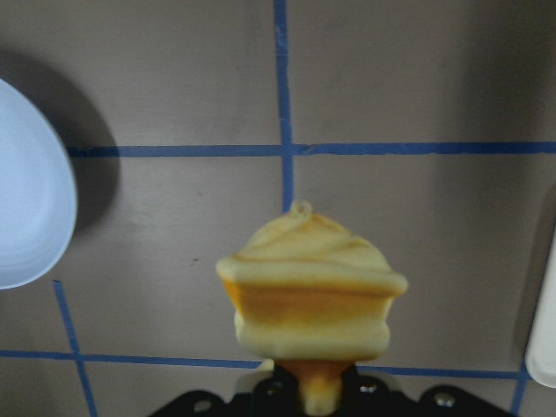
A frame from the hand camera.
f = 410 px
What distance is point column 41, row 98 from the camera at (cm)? 35.2cm
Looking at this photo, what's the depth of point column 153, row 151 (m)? 0.360m
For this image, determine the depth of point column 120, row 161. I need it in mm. 367mm
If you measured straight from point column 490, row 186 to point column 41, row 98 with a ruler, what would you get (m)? 0.391m
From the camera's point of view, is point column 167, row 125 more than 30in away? No
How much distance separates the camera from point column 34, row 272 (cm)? 36.6cm
